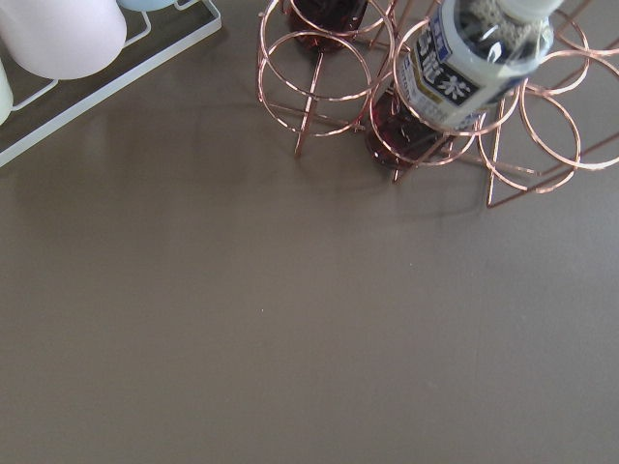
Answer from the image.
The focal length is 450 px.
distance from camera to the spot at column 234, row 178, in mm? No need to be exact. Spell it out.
three hundred eighty-one millimetres
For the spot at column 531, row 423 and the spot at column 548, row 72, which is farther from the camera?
the spot at column 548, row 72
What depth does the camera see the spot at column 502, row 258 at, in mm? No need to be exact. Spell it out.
three hundred ninety-nine millimetres
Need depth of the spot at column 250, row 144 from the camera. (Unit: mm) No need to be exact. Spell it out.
three hundred eighty-eight millimetres
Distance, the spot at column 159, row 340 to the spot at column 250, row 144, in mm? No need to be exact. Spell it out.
one hundred seventy-eight millimetres
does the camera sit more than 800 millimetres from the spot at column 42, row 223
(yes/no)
no
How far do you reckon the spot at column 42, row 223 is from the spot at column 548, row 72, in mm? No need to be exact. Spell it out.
four hundred seventy-nine millimetres
